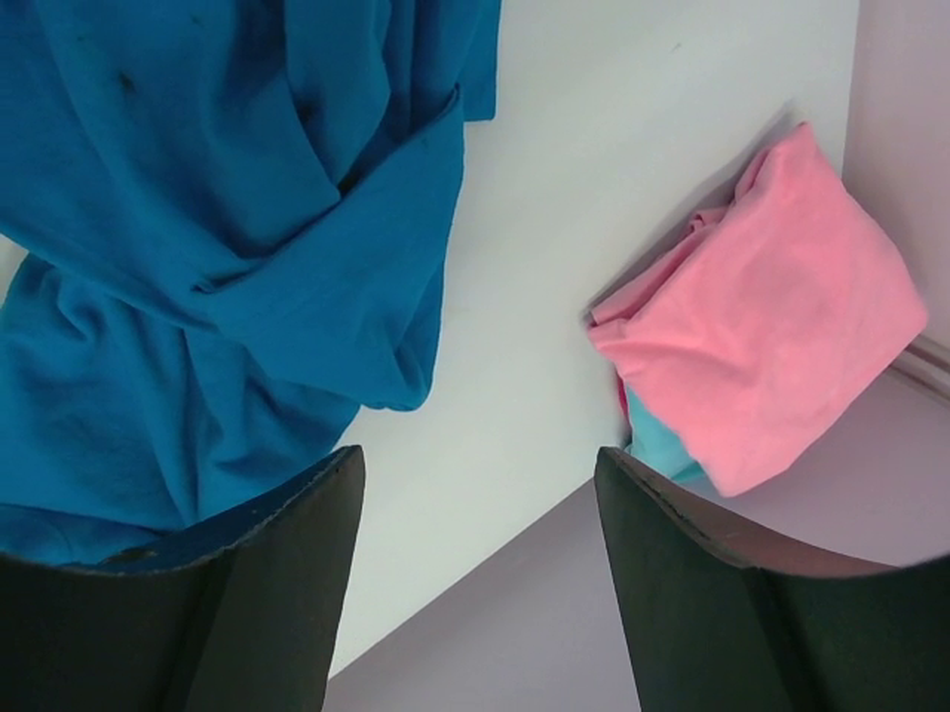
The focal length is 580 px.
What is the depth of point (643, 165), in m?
0.335
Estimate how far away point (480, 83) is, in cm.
25.5
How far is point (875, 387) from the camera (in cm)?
49.9
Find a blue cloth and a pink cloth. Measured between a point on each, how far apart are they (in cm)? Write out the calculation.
Blue cloth: pixel (232, 171), depth ≈ 17.6 cm
Pink cloth: pixel (753, 333), depth ≈ 37.0 cm
Difference across the image ≈ 25.3 cm
Depth difference = 37.0 - 17.6 = 19.4 cm
Total distance = sqrt(difference across the image^2 + depth difference^2) = sqrt(25.3^2 + 19.4^2) = 31.9 cm
